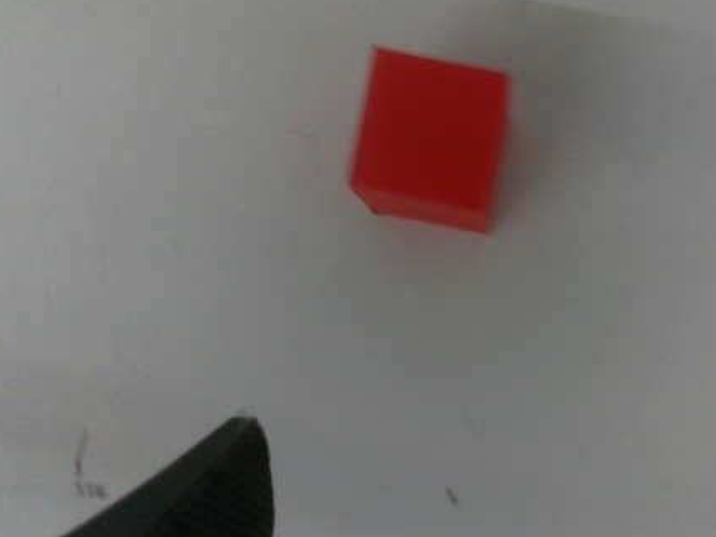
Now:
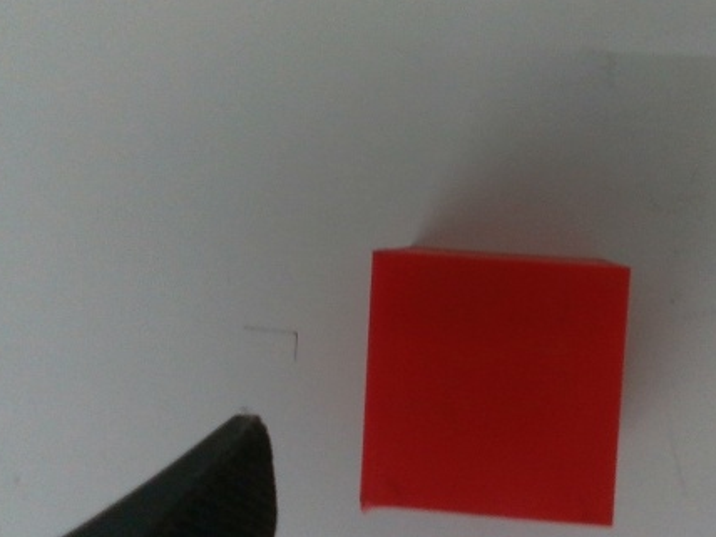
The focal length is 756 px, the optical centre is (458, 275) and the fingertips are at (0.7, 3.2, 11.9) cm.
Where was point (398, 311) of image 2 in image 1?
[387, 82]
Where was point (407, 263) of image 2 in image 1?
[396, 57]
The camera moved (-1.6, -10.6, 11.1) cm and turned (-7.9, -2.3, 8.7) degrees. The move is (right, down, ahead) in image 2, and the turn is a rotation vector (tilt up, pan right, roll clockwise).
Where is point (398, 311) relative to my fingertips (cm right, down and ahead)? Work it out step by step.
Match in image 1: (387, 82)
Lens distortion: small
With the camera's turn undone = (387, 82) rotated by (7.9, 2.3, -8.7) degrees = (377, -21)
Shift in y = -21 - 311 = -332 px
Pixels from centre = -21 - 275 = -296 px
Depth = (focal length * move down - pixels from centre * move ahead) / shift = (756 * (-10.6) - (-296) * 11.1) / (-332) = (-8013.6 - (-3285.6)) / (-332) = -4728 / (-332) = 14.2 cm
Right of the camera = (x - centre x) * depth / focal length = (398 - 458) * 14.2 / 756 = -1.1 cm
Down from the camera = (y - centre y) * depth / focal length = (311 - 275) * 14.2 / 756 = 0.7 cm
From the fingertips = (right, down, depth) - fingertips = (-1.1, 0.7, 14.2) - (0.7, 3.2, 11.9) = (-1.8, -2.5, 2.3) cm
Between the fingers? no
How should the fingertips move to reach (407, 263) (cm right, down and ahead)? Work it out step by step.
Match in image 1: (396, 57)
Lens distortion: small
With the camera's turn undone = (396, 57) rotated by (7.9, 2.3, -8.7) degrees = (382, -50)
Shift in y = -50 - 263 = -313 px
Pixels from centre = -50 - 275 = -325 px
Depth = (focal length * move down - pixels from centre * move ahead) / shift = (756 * (-10.6) - (-325) * 11.1) / (-313) = (-8013.6 - (-3607.5)) / (-313) = -4406.1 / (-313) = 14.1 cm
Right of the camera = (x - centre x) * depth / focal length = (407 - 458) * 14.1 / 756 = -1.0 cm
Down from the camera = (y - centre y) * depth / focal length = (263 - 275) * 14.1 / 756 = -0.2 cm
From the fingertips = (right, down, depth) - fingertips = (-1.0, -0.2, 14.1) - (0.7, 3.2, 11.9) = (-1.7, -3.4, 2.2) cm
Between the fingers? no
